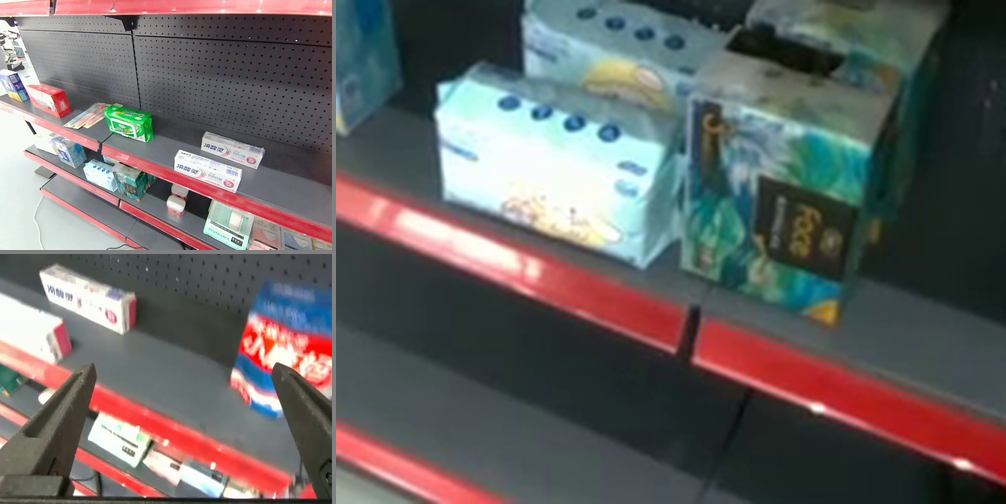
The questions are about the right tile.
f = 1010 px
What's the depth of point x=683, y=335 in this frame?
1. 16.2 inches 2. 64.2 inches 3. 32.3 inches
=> 3.
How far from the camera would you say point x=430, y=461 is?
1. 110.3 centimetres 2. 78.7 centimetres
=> 1.
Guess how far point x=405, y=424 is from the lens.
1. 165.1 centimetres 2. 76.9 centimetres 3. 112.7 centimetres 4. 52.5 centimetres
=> 3.
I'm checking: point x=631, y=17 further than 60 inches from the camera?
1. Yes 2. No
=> 2.
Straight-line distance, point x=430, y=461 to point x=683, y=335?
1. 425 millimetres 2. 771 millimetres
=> 1.
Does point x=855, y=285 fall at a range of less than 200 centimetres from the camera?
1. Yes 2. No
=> 1.
